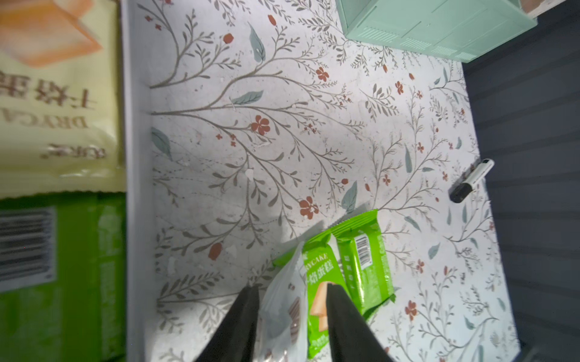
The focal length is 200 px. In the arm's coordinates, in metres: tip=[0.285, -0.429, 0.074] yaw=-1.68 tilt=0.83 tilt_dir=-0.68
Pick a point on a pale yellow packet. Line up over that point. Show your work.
Pale yellow packet: at (61, 141)
Going straight down, the gripper lands at: (248, 272)
Error right in the image: about -0.086 m
Error up in the image: about 0.057 m
Image right, in the arm's axes = (cos(yaw), sin(yaw)) = (cos(-1.68), sin(-1.68)) = (-0.109, -0.994)
Image up, in the arm's axes = (-sin(yaw), cos(yaw)) = (0.994, -0.109)
Move = error right * image right + error up * image up = -0.086 * (-0.109, -0.994) + 0.057 * (0.994, -0.109) = (0.066, 0.079) m
Goal = tip + move = (0.285, -0.429) + (0.066, 0.079) = (0.351, -0.350) m
Distance to move = sqrt(0.066^2 + 0.079^2) = 0.103 m
Lined up to begin with (within 0.02 m)? 0.103 >= 0.02, so no
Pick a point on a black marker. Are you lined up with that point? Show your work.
Black marker: at (466, 187)
Going straight down, the gripper lands at: (248, 272)
Error right in the image: about 0.311 m
Error up in the image: about 0.079 m
Image right, in the arm's axes = (cos(yaw), sin(yaw)) = (cos(-1.68), sin(-1.68)) = (-0.109, -0.994)
Image up, in the arm's axes = (-sin(yaw), cos(yaw)) = (0.994, -0.109)
Move = error right * image right + error up * image up = 0.311 * (-0.109, -0.994) + 0.079 * (0.994, -0.109) = (0.045, -0.318) m
Goal = tip + move = (0.285, -0.429) + (0.045, -0.318) = (0.330, -0.747) m
Distance to move = sqrt(0.045^2 + (-0.318)^2) = 0.321 m
Lined up (within 0.02 m)? 0.321 >= 0.02, so no
